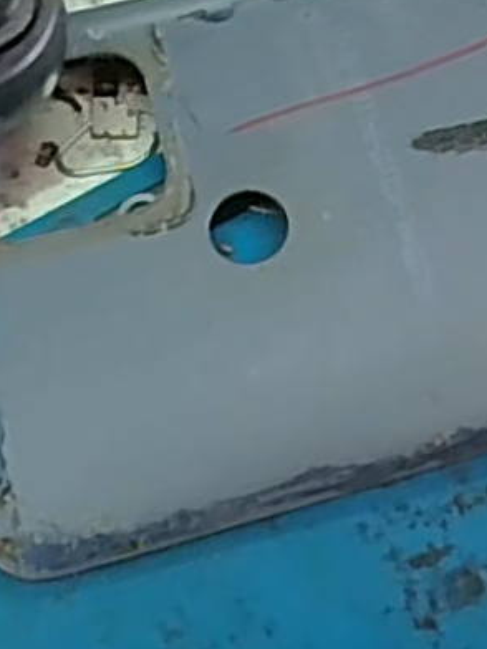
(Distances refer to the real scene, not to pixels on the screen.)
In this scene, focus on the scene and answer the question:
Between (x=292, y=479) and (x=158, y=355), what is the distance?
0.074ft

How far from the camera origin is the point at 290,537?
12.9cm

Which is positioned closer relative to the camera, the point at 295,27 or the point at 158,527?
the point at 158,527

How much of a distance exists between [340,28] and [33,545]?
0.078 metres

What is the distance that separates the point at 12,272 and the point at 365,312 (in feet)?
0.146

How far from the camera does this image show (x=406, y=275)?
0.430 feet

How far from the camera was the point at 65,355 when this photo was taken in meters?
0.130

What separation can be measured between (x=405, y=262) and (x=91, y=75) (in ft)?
0.182

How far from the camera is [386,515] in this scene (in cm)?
13.0

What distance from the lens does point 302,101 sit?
14.0cm

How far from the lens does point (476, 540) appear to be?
0.128 metres

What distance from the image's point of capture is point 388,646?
0.407 feet

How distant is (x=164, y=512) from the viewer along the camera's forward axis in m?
0.123

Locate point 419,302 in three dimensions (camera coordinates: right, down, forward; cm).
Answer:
(2.2, -0.3, 13.0)

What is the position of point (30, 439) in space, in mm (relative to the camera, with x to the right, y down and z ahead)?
(-25, 13, 127)

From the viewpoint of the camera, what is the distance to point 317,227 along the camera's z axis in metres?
0.134

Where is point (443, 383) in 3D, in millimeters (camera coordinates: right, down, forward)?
(24, 7, 126)
